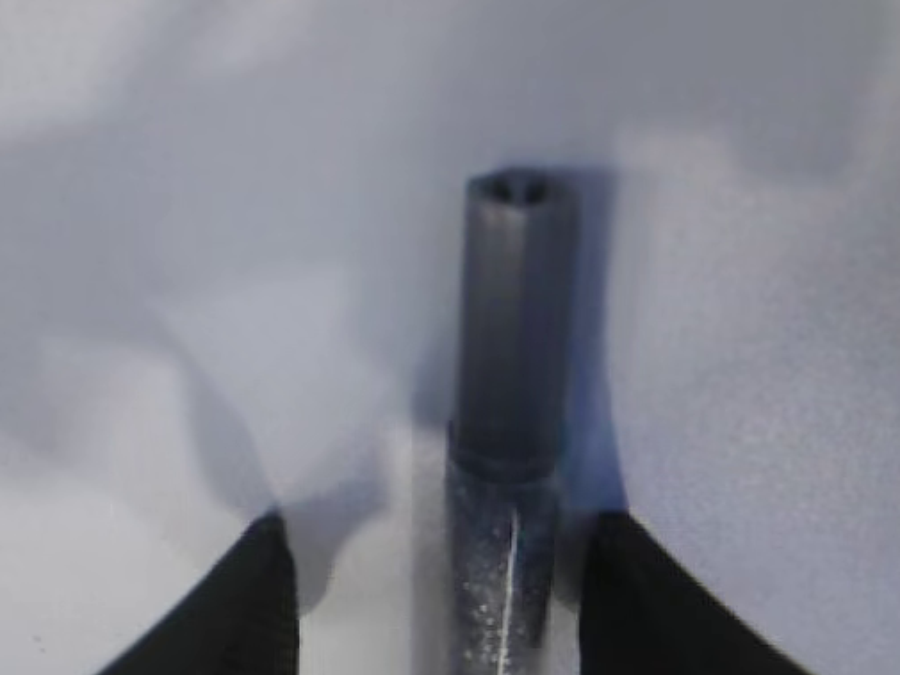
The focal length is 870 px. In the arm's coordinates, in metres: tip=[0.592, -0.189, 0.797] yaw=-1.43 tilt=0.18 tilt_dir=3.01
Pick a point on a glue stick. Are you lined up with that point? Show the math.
Glue stick: pixel (503, 554)
Going straight down, the gripper lands at: (435, 541)
Gap right in the picture ≈ 0.008 m
Gap up in the picture ≈ 0.010 m
Picture right, in the arm's axes = (cos(yaw), sin(yaw)) = (cos(-1.43), sin(-1.43)) = (0.140, -0.990)
Picture up, in the arm's axes = (-sin(yaw), cos(yaw)) = (0.990, 0.140)
Move = gap right × picture right + gap up × picture up = 0.008 × (0.140, -0.990) + 0.010 × (0.990, 0.140) = (0.011, -0.007) m
Target = tip + move = (0.592, -0.189) + (0.011, -0.007) = (0.603, -0.196) m
Length of the move = √(0.011² + (-0.007)²) = 0.013 m
Lined up (within 0.02 m)? 0.013 < 0.02, so yes
